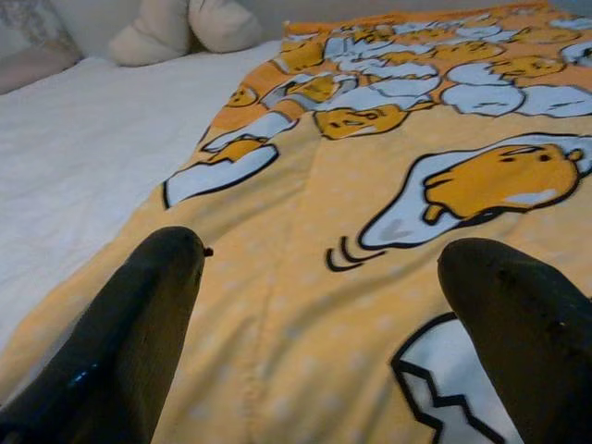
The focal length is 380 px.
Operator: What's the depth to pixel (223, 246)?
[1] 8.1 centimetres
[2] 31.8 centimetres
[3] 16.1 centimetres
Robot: 2
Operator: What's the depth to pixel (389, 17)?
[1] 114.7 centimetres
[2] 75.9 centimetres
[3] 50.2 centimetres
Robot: 1
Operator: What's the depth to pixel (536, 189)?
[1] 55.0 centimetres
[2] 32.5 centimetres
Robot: 2
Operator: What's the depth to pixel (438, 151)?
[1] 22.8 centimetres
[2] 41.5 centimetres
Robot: 2
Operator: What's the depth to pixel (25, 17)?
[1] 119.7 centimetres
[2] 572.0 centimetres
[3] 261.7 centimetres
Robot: 1
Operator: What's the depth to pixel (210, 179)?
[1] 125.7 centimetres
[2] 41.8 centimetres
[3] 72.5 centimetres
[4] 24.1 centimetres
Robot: 2
